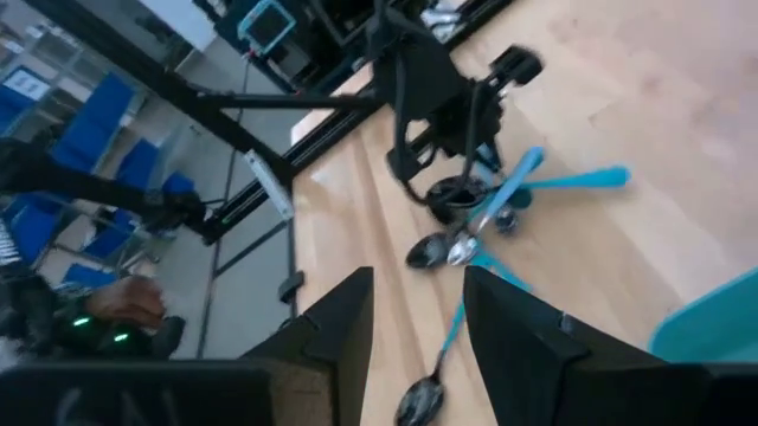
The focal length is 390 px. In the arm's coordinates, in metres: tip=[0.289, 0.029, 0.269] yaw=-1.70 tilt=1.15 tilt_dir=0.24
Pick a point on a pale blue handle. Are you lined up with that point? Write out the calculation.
Pale blue handle: pixel (606, 178)
Where the gripper would land, going straight down: (634, 422)
Gap right in the image ≈ 0.054 m (measured in the arm's xy plane; from this camera angle, the point appears left of the landing spot)
Gap up in the image ≈ 0.208 m
Image right, in the arm's axes = (cos(yaw), sin(yaw)) = (cos(-1.70), sin(-1.70)) = (-0.129, -0.992)
Image up, in the arm's axes = (-sin(yaw), cos(yaw)) = (0.992, -0.129)
Move = gap right × image right + gap up × image up = 0.054 × (-0.129, -0.992) + 0.208 × (0.992, -0.129) = (0.199, -0.080) m
Goal = tip + move = (0.289, 0.029) + (0.199, -0.080) = (0.488, -0.051) m
Distance to move = √(0.199² + (-0.080)²) = 0.214 m
Lined up (within 0.02 m)? 0.214 ≥ 0.02, so no
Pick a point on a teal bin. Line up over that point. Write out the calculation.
Teal bin: pixel (708, 333)
Where the gripper would land, going straight down: (634, 422)
Gap right in the image ≈ 0.066 m
Gap up in the image ≈ 0.040 m
Image right, in the arm's axes = (cos(yaw), sin(yaw)) = (cos(-1.70), sin(-1.70)) = (-0.129, -0.992)
Image up, in the arm's axes = (-sin(yaw), cos(yaw)) = (0.992, -0.129)
Move = gap right × image right + gap up × image up = 0.066 × (-0.129, -0.992) + 0.040 × (0.992, -0.129) = (0.031, -0.071) m
Goal = tip + move = (0.289, 0.029) + (0.031, -0.071) = (0.320, -0.042) m
Distance to move = √(0.031² + (-0.071)²) = 0.077 m
Lined up already (within 0.02 m)? 0.077 ≥ 0.02, so no
